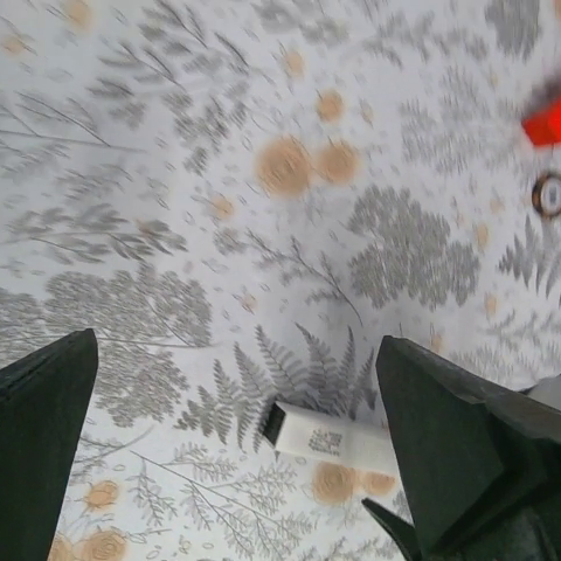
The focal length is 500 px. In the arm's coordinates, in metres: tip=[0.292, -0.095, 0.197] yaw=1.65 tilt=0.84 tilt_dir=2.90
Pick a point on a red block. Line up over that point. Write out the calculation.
Red block: at (553, 125)
Going straight down, the gripper lands at: (145, 290)
Gap right in the picture ≈ 0.307 m
Gap up in the picture ≈ 0.121 m
Picture right, in the arm's axes = (cos(yaw), sin(yaw)) = (cos(1.65), sin(1.65)) = (-0.079, 0.997)
Picture up, in the arm's axes = (-sin(yaw), cos(yaw)) = (-0.997, -0.079)
Move = gap right × picture right + gap up × picture up = 0.307 × (-0.079, 0.997) + 0.121 × (-0.997, -0.079) = (-0.145, 0.297) m
New position = tip + move = (0.292, -0.095) + (-0.145, 0.297) = (0.147, 0.202) m
Length of the move = √((-0.145)² + 0.297²) = 0.331 m
Lined up before the move (within 0.02 m)? 0.331 ≥ 0.02, so no
